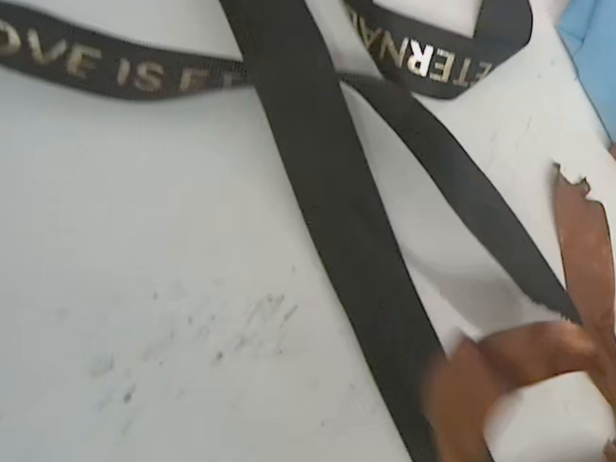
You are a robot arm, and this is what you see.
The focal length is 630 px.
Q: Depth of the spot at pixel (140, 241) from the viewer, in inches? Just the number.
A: 8.6
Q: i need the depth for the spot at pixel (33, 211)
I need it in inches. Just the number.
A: 8.4
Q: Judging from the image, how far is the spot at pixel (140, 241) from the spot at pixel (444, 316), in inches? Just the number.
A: 4.0
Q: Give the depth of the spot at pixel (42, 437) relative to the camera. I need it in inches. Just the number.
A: 7.8
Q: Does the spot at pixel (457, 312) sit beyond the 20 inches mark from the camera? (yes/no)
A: no
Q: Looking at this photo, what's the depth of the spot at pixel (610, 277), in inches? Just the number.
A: 9.8
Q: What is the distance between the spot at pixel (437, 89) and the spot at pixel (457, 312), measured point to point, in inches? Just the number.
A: 3.4
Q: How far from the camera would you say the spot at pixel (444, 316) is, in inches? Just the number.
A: 9.1
